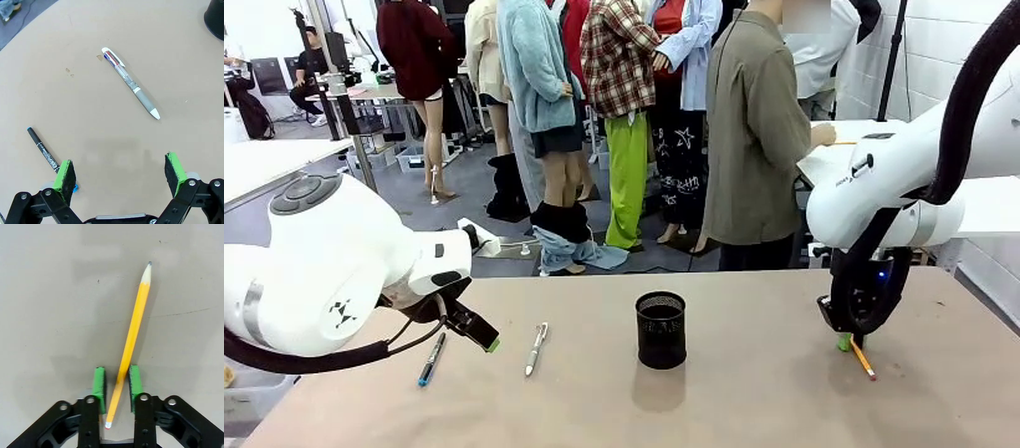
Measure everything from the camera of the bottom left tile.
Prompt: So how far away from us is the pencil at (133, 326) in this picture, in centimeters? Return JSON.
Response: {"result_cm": 12.8}

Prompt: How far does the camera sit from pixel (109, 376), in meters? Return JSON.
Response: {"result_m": 0.157}

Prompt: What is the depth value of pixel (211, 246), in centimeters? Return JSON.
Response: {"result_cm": 10.1}

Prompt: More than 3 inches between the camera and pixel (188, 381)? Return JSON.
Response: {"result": true}

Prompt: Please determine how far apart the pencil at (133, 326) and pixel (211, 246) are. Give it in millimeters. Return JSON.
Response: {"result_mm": 90}

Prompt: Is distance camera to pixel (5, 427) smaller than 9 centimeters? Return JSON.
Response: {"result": false}

